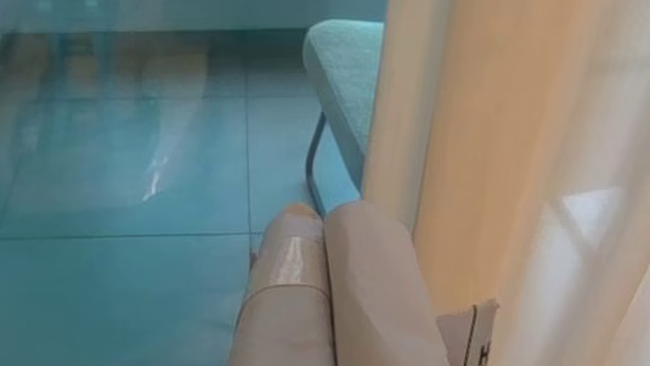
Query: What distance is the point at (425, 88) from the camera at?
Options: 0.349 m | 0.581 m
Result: 0.581 m
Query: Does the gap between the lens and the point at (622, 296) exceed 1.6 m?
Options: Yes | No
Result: No
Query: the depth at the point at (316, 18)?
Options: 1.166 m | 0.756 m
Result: 0.756 m
